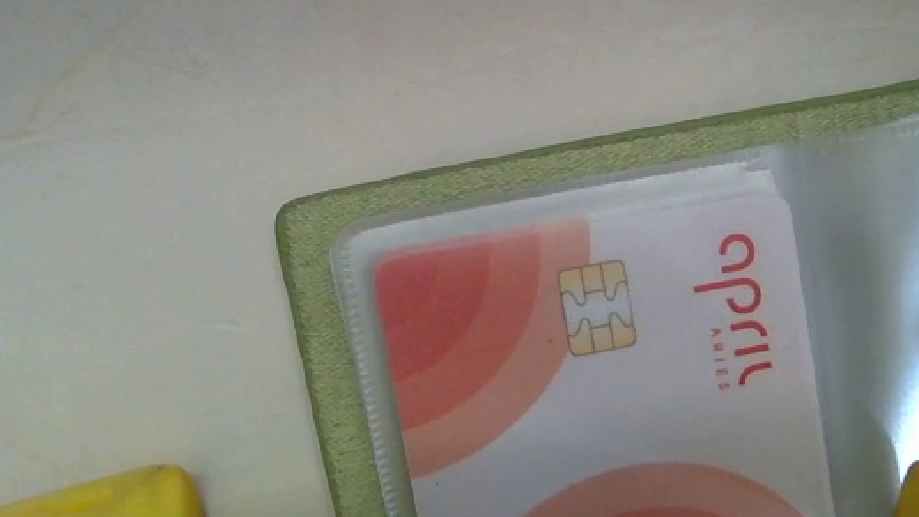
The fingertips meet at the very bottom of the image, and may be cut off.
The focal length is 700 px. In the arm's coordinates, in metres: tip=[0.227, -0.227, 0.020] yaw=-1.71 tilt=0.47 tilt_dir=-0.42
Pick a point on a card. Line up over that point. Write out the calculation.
Card: pixel (620, 418)
Where the gripper would land: (543, 499)
Error right in the picture ≈ 0.011 m
Error up in the picture ≈ 0.011 m
Picture right, in the arm's axes = (cos(yaw), sin(yaw)) = (cos(-1.71), sin(-1.71)) = (-0.139, -0.990)
Picture up, in the arm's axes = (-sin(yaw), cos(yaw)) = (0.990, -0.139)
Move = error right · picture right + error up · picture up = 0.011 · (-0.139, -0.990) + 0.011 · (0.990, -0.139) = (0.009, -0.012) m
Goal = tip + move = (0.227, -0.227) + (0.009, -0.012) = (0.236, -0.239) m
Length of the move = √(0.009² + (-0.012)²) = 0.015 m
Lined up to begin with (within 0.02 m)? 0.015 < 0.02, so yes
